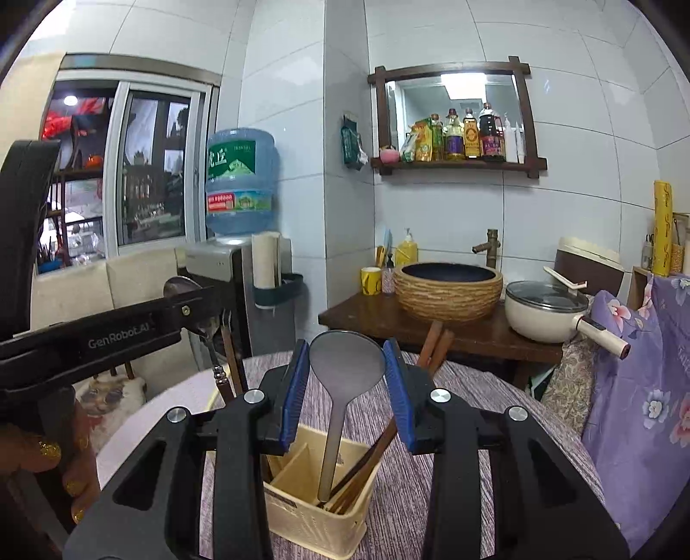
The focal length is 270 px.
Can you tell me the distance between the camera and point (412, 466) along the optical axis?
29.1cm

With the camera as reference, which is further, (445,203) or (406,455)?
(445,203)

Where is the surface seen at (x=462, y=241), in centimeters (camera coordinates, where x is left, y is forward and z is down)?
(-49.0, 103.5, -15.7)

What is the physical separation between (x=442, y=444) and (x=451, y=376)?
0.510 m

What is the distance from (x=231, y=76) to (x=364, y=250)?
108.5cm

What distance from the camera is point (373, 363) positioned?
0.381 feet

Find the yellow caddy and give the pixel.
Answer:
[311,517]

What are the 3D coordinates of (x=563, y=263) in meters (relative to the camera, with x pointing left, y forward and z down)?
(-0.751, 0.687, -0.051)

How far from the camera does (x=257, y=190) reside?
832 mm

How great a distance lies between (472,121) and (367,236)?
2.240 ft

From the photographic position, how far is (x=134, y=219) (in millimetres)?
760

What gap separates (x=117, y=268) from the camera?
669 millimetres

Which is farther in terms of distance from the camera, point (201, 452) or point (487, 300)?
point (487, 300)

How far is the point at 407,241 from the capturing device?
3.635 ft

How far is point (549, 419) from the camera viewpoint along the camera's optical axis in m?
0.314

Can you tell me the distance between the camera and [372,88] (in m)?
1.056

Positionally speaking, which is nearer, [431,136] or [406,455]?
[406,455]

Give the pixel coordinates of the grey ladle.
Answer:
[347, 359]

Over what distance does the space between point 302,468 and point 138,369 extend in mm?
928
